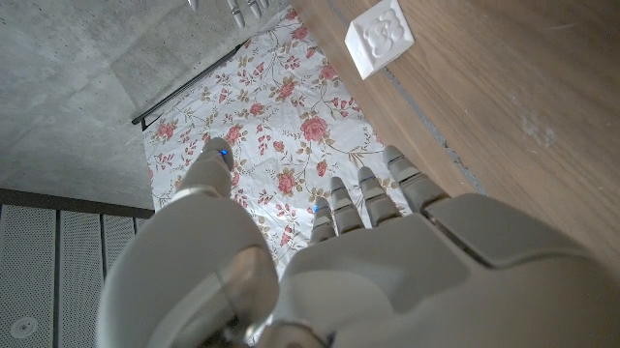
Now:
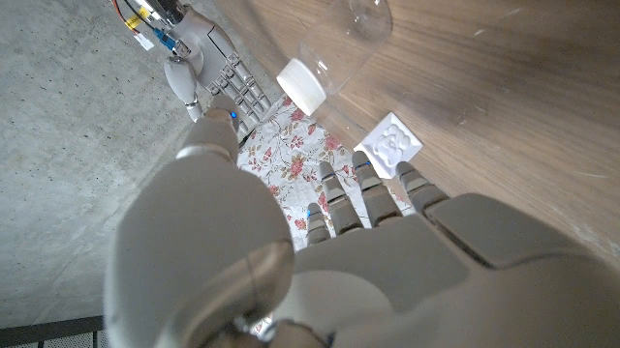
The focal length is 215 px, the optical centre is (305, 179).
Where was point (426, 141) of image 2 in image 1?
[418, 34]
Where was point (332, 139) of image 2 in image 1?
[329, 68]
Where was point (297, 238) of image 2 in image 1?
[273, 159]
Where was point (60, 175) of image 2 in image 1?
[14, 20]
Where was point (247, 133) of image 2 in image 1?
[241, 42]
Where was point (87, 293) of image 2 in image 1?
[50, 169]
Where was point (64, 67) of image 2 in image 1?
out of view
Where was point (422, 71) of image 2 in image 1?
out of view
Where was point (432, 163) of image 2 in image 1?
[418, 71]
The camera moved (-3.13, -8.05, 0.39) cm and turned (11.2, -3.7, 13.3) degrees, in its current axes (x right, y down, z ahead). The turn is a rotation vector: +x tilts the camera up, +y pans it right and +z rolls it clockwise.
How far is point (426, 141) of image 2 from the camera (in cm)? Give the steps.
Match in image 1: (418, 34)
Lens distortion: small, but non-square pixels can throw off triangulation
Estimated depth ≈ 23.9 cm
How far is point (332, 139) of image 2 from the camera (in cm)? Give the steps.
Match in image 1: (329, 68)
Lens distortion: small, but non-square pixels can throw off triangulation
Estimated depth ≈ 76.0 cm
